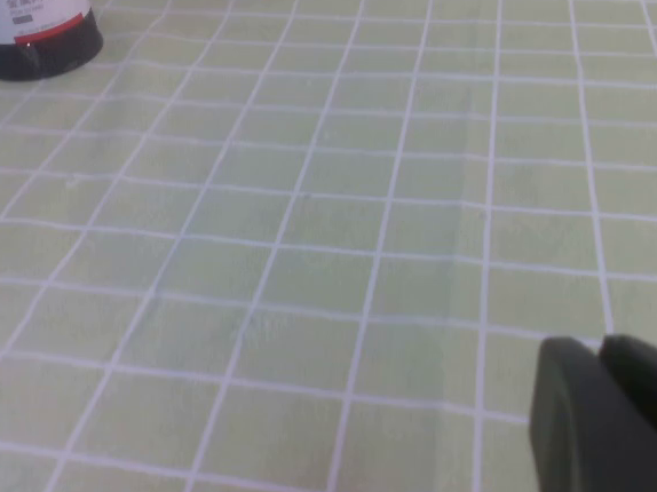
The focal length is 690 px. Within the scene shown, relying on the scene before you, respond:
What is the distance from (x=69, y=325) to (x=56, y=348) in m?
0.01

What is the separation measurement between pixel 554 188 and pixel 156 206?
19.8cm

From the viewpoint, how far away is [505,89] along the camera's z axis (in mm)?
411

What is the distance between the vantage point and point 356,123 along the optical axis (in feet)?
1.29

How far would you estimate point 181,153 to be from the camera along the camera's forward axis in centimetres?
38.2

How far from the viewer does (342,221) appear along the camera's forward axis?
33.3 cm

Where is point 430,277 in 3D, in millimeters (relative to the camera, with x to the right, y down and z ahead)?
(45, 14, 302)

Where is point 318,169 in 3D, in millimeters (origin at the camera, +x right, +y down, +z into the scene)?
(-5, -40, 364)

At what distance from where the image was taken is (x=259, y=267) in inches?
12.33

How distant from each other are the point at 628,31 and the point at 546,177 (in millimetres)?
170

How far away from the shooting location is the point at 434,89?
1.361 feet

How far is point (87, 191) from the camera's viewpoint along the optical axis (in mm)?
363

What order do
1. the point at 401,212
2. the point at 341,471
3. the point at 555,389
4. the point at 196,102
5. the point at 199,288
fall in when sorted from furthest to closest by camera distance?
the point at 196,102, the point at 401,212, the point at 199,288, the point at 341,471, the point at 555,389

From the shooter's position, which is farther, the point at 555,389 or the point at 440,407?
the point at 440,407

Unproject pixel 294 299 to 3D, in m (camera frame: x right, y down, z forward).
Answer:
(-0.015, 0.023, 0.297)

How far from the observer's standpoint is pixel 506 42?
0.45 m

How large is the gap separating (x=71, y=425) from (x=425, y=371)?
5.30 inches

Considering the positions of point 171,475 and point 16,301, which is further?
point 16,301

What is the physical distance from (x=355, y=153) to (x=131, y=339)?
0.16 metres

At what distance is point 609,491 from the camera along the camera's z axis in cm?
6.9

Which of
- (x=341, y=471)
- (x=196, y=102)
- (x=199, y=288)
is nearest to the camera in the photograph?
(x=341, y=471)

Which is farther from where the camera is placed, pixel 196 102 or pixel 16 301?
pixel 196 102

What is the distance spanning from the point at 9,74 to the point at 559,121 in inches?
13.43
